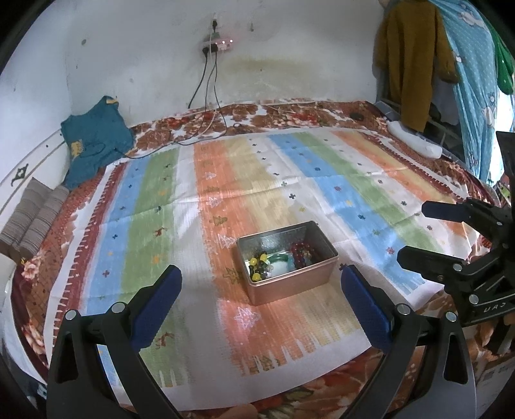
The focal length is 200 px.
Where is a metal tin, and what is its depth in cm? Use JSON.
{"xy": [265, 291], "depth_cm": 26.4}
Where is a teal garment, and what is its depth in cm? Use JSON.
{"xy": [102, 128], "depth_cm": 71.7}
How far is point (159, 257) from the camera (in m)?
0.346
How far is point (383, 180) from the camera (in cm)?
57.3
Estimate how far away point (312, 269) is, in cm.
26.8
